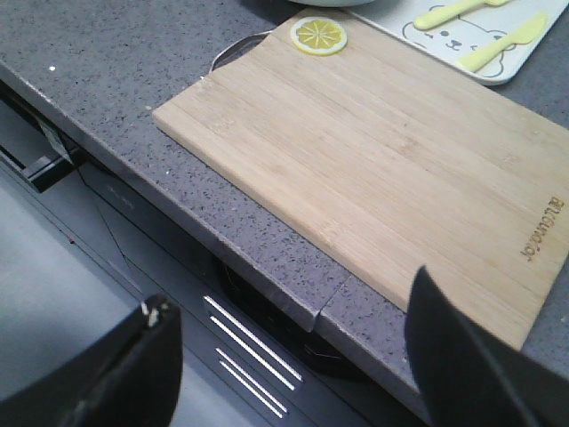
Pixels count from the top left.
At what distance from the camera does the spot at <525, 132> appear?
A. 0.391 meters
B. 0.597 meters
A
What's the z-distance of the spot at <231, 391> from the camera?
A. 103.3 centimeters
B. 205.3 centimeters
A
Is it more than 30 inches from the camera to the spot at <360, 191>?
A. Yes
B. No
B
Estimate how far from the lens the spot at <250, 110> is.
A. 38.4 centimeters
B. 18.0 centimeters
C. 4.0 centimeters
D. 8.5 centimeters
A
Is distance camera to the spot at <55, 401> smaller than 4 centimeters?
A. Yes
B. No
B
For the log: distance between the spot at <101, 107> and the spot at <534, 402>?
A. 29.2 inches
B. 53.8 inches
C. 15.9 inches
C
